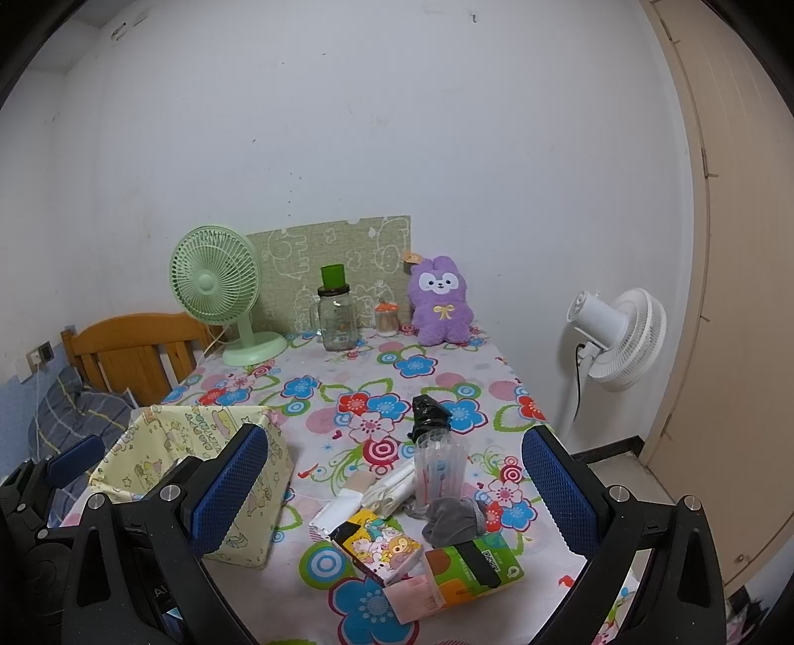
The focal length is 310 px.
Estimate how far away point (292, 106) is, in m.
0.584
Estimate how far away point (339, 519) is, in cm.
26.3
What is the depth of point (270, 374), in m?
0.600
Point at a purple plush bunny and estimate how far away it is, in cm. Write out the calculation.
Position in the image: (436, 288)
Opposite edges: (413, 305), (465, 297)
Size in pixels = √((465 - 413)² + (305 - 297)²) = 53 px
True size ≈ 11.9 cm
Depth = focal length × true size / size in pixels = 310 × 11.9 / 53 = 69.6 cm
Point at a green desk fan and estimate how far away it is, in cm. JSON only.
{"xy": [216, 276], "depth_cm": 52.4}
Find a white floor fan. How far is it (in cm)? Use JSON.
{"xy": [624, 332], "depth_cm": 61.3}
